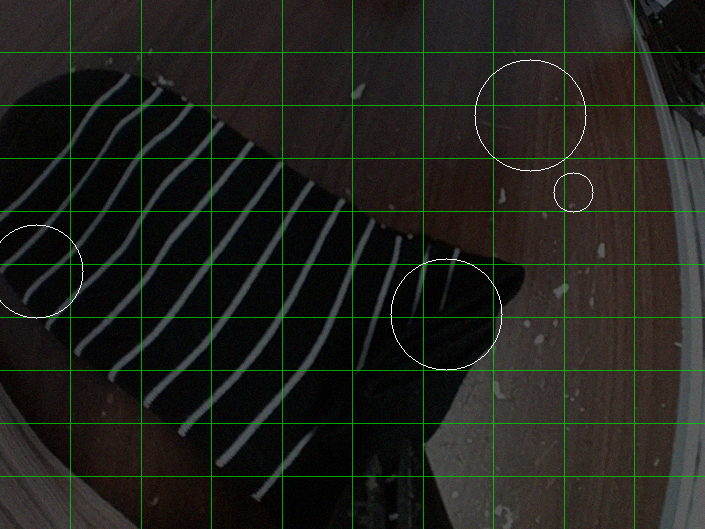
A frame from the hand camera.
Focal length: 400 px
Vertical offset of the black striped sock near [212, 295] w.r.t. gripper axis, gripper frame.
Up 3.9 cm.
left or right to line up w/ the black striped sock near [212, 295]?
Left.
